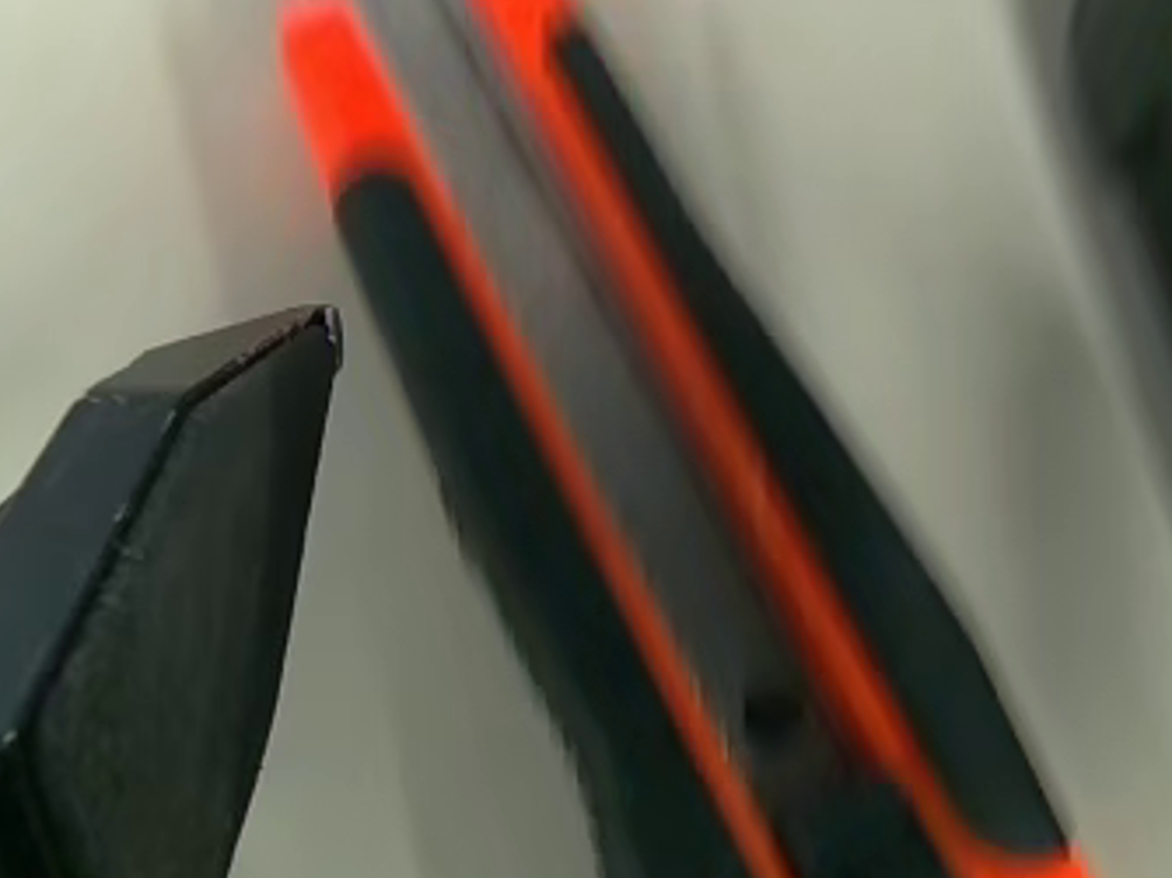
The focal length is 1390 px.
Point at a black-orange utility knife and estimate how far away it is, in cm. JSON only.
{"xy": [834, 848], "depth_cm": 10.2}
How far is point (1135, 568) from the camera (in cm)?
12.5
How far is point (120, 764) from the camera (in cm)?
6.6
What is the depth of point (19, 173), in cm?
12.6
